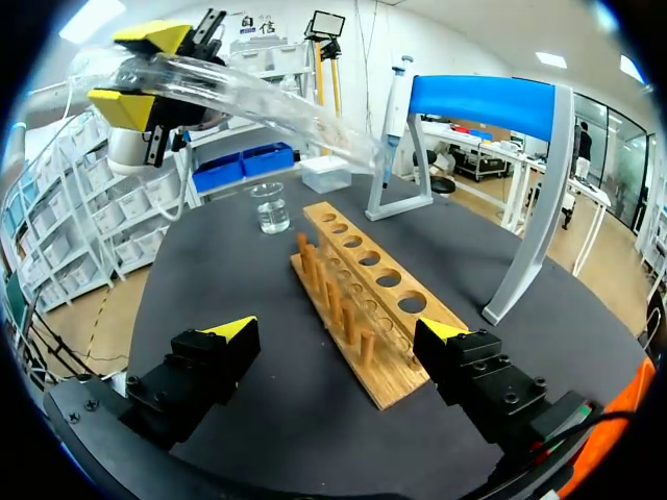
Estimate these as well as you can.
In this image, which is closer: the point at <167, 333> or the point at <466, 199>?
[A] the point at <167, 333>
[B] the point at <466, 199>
A
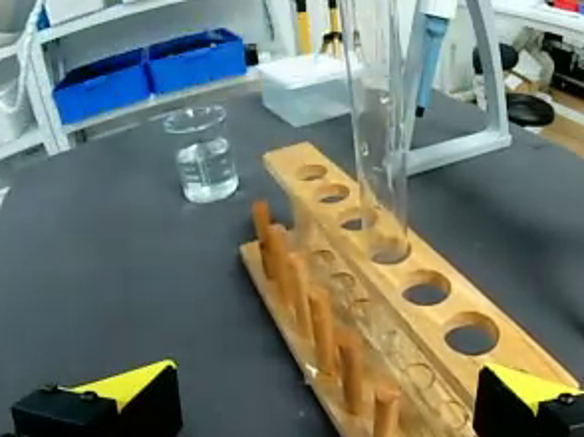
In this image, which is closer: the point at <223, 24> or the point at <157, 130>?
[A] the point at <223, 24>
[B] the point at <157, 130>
B
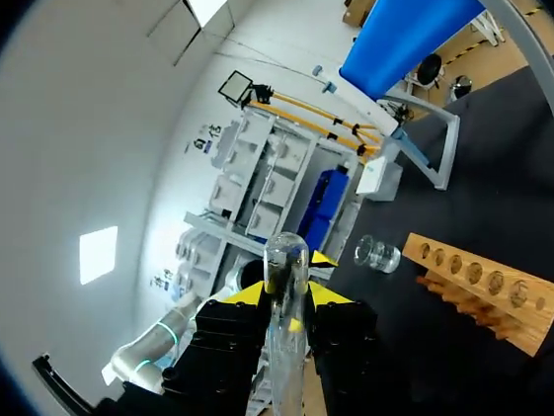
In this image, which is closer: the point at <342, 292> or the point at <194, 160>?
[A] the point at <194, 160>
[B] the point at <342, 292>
B
